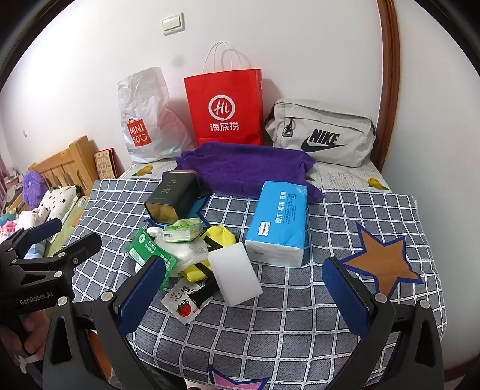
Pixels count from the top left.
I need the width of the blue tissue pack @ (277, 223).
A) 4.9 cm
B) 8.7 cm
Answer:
B
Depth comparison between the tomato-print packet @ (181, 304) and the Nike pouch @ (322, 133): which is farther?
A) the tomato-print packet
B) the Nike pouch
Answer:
B
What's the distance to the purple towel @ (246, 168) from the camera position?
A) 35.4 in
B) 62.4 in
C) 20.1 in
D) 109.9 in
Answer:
C
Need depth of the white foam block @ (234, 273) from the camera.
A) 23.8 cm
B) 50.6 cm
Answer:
A
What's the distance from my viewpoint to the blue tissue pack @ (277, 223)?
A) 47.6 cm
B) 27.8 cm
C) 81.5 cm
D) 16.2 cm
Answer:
B
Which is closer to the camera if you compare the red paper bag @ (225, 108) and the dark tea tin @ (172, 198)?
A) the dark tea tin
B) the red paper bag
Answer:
A
